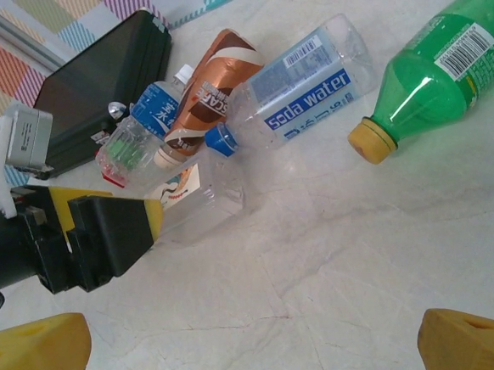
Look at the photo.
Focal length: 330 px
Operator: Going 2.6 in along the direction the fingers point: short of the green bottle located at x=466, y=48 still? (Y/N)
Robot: Y
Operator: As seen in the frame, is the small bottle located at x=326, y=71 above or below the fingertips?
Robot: above
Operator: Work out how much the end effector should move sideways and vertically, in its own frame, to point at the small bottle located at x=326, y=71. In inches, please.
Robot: right by 2 in; up by 2 in
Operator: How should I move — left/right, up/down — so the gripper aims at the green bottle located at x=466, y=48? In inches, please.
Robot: right by 5 in; up by 3 in
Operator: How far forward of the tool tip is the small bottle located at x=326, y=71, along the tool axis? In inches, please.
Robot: 8 in
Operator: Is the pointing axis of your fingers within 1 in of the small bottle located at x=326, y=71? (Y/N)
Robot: N
